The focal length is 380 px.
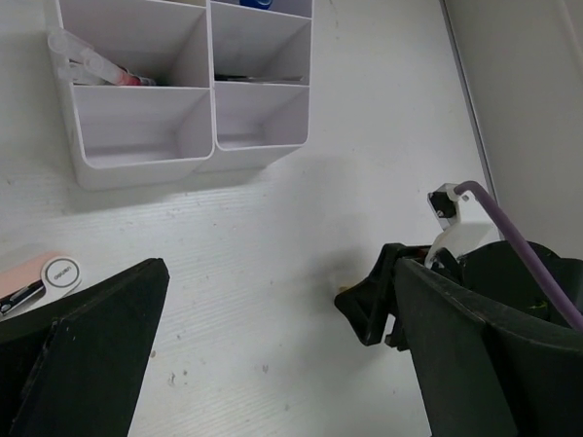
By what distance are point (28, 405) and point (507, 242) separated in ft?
0.857

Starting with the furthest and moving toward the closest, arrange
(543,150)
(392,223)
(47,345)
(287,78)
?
(543,150) → (392,223) → (287,78) → (47,345)

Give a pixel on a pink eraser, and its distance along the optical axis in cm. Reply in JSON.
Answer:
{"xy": [18, 283], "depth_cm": 25.9}

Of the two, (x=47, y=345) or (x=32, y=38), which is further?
(x=32, y=38)

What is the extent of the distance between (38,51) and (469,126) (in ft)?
1.982

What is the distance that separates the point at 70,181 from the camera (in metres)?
0.308

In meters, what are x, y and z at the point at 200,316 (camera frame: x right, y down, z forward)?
(-0.083, 0.089, 0.344)

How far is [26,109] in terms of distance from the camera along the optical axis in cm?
30.1

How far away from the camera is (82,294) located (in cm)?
10.4

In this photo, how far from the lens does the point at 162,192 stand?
34.6 centimetres

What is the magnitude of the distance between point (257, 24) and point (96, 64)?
0.139m

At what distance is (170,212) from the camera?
0.347 meters

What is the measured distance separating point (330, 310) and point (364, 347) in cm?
6.5

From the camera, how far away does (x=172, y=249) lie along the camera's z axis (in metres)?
0.342

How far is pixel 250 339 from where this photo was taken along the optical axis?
366 mm

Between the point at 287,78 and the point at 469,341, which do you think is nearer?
the point at 469,341

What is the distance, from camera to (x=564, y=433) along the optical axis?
0.195 feet

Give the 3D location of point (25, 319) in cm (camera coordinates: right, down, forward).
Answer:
(-6.1, 2.3, 8.6)
